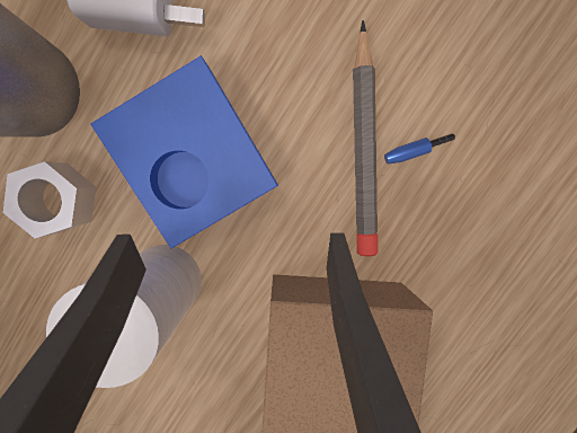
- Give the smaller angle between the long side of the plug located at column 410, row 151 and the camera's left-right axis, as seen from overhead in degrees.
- 19 degrees.
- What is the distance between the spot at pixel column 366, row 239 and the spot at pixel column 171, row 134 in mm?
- 107 mm.
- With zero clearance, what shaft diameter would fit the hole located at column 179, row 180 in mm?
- 27 mm.
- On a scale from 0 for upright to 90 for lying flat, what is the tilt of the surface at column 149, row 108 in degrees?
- 90 degrees.
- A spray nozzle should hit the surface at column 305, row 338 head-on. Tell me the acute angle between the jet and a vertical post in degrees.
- 0 degrees.
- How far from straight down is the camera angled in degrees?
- 7 degrees.
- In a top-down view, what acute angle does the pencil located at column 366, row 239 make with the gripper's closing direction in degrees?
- 88 degrees.
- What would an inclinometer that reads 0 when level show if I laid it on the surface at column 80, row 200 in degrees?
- 89 degrees.
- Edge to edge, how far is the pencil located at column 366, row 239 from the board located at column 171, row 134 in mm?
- 39 mm.
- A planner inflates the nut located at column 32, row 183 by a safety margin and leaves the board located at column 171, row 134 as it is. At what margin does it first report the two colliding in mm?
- 22 mm.
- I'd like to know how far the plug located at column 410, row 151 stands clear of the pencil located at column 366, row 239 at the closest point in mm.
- 5 mm.
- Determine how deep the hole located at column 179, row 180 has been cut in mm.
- 10 mm.
